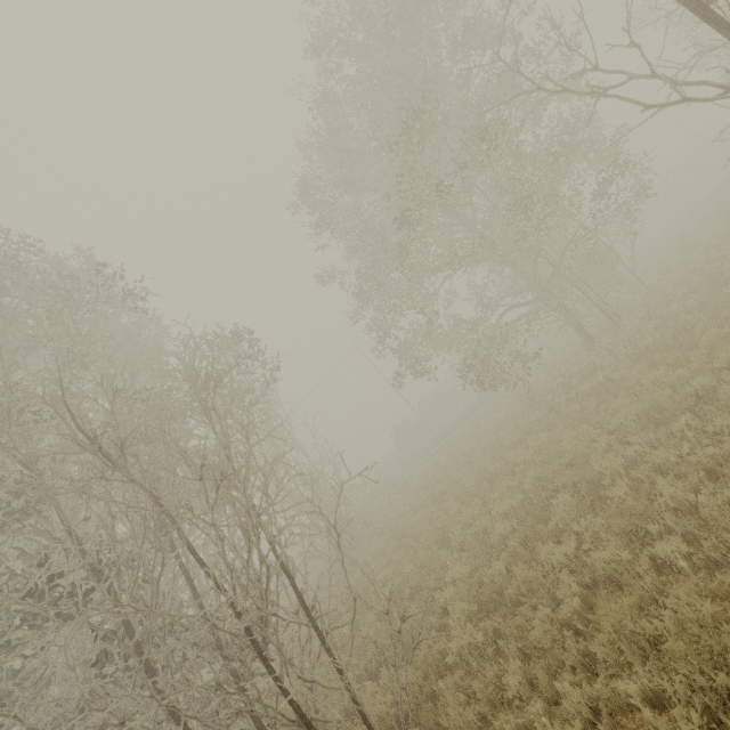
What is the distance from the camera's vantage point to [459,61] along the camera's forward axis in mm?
13141

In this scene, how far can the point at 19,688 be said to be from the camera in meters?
6.72

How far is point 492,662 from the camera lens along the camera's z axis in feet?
18.1

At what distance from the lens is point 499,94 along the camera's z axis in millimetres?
13031

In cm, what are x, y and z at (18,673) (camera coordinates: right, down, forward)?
(-648, 578, 683)

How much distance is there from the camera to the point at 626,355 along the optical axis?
1162 centimetres

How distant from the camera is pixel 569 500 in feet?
21.9

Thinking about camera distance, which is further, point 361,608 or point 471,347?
point 471,347

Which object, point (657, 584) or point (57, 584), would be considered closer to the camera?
point (657, 584)

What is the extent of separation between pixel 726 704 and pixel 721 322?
867 centimetres

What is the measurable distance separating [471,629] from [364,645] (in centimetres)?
390

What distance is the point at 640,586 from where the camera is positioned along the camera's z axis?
15.2 feet

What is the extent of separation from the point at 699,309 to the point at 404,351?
1002cm

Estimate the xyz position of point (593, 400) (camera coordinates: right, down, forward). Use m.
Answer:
(6.63, 1.04, 10.59)

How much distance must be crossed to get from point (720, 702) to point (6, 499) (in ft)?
39.0

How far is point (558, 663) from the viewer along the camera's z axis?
183 inches

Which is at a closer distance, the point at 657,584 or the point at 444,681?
the point at 657,584

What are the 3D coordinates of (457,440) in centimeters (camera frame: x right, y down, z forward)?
(487, 398, 1914)

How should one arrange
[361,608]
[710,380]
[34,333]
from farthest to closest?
[361,608] → [34,333] → [710,380]

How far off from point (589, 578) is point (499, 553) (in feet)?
8.57

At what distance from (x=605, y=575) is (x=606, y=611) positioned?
3.28 ft

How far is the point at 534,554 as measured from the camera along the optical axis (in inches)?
260

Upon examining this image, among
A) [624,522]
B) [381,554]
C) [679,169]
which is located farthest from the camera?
[679,169]
